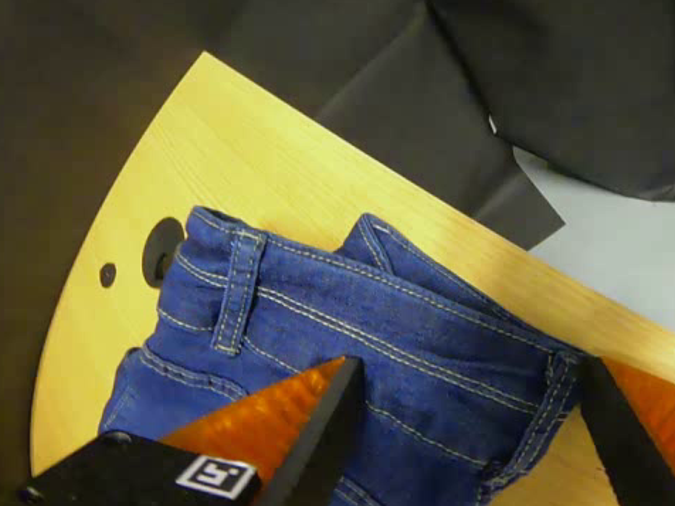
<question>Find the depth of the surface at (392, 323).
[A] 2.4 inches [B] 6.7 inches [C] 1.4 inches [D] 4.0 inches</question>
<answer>B</answer>
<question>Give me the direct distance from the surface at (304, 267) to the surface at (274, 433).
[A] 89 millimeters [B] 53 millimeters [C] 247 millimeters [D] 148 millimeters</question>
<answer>A</answer>
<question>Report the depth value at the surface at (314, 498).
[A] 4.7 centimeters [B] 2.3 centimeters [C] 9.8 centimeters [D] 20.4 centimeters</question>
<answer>C</answer>
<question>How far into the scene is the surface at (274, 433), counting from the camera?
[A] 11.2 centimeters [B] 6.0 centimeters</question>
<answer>A</answer>
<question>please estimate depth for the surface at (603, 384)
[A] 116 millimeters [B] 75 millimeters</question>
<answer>A</answer>
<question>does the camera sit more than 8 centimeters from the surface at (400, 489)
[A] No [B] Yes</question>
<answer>B</answer>
